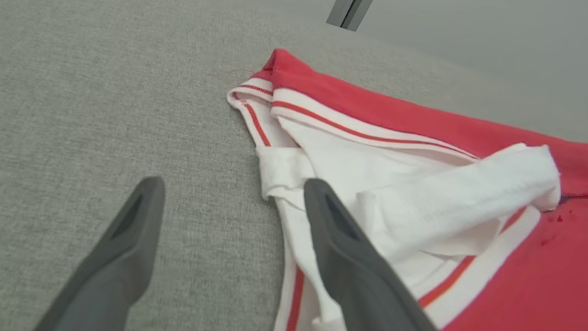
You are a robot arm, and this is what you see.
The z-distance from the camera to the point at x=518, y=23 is 0.739 m.
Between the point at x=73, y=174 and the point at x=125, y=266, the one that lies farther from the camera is the point at x=73, y=174.
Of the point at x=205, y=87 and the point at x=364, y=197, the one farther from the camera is the point at x=205, y=87.
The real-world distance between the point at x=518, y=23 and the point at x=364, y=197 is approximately 0.748 m.
